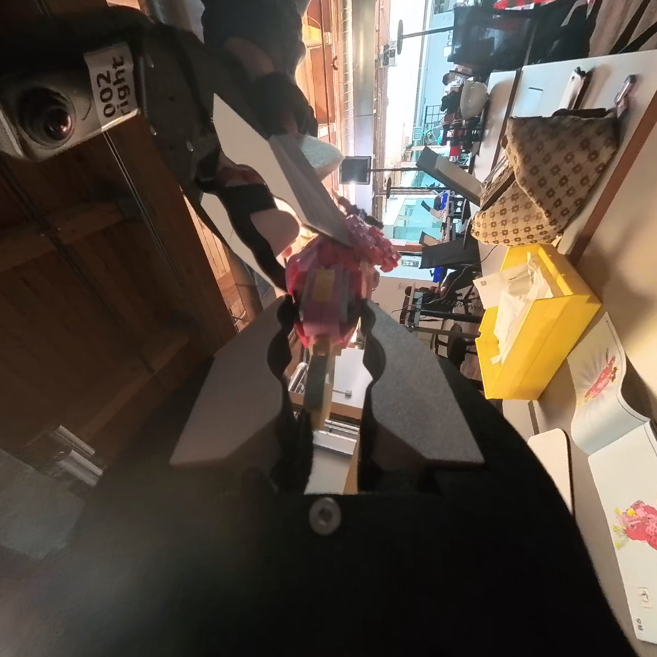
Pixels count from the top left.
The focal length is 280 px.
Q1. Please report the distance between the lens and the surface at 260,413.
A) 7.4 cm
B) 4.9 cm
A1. A) 7.4 cm

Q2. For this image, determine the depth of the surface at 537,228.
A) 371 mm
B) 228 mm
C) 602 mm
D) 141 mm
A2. C) 602 mm

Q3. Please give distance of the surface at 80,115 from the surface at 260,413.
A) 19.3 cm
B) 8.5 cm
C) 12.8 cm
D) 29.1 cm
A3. A) 19.3 cm

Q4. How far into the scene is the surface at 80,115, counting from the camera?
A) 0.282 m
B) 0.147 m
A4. B) 0.147 m

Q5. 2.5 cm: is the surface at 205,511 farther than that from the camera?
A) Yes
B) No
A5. A) Yes

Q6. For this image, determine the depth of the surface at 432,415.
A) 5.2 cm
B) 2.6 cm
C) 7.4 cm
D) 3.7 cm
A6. C) 7.4 cm

